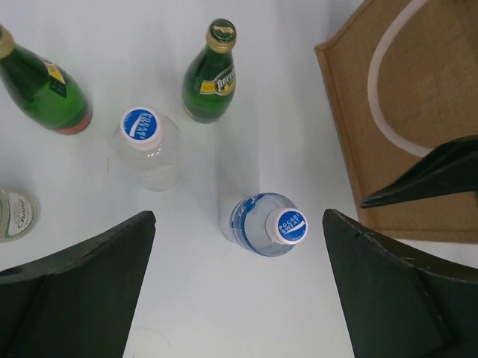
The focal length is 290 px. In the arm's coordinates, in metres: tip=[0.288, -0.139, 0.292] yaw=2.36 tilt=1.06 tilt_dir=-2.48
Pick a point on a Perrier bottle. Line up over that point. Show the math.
Perrier bottle: at (43, 91)
Going straight down, the gripper lands at: (198, 226)
Gap right in the image ≈ -0.168 m
Gap up in the image ≈ 0.134 m
Image right, in the arm's axes = (cos(yaw), sin(yaw)) = (cos(2.36), sin(2.36)) = (-0.710, 0.704)
Image up, in the arm's axes = (-sin(yaw), cos(yaw)) = (-0.704, -0.710)
Move = gap right · image right + gap up · image up = -0.168 · (-0.710, 0.704) + 0.134 · (-0.704, -0.710) = (0.025, -0.213) m
Target = tip + move = (0.288, -0.139) + (0.025, -0.213) = (0.313, -0.352) m
Length of the move = √(0.025² + (-0.213)²) = 0.214 m
Lined up to begin with (within 0.02 m)? 0.214 ≥ 0.02, so no
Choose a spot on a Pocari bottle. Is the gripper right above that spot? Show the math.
Pocari bottle: at (146, 136)
Going straight down, the gripper lands at: (198, 226)
Gap right in the image ≈ -0.056 m
Gap up in the image ≈ 0.065 m
Image right, in the arm's axes = (cos(yaw), sin(yaw)) = (cos(2.36), sin(2.36)) = (-0.710, 0.704)
Image up, in the arm's axes = (-sin(yaw), cos(yaw)) = (-0.704, -0.710)
Move = gap right · image right + gap up · image up = -0.056 · (-0.710, 0.704) + 0.065 · (-0.704, -0.710) = (-0.006, -0.086) m
Target = tip + move = (0.288, -0.139) + (-0.006, -0.086) = (0.282, -0.225) m
Length of the move = √((-0.006)² + (-0.086)²) = 0.086 m
Lined up (within 0.02 m)? 0.086 ≥ 0.02, so no
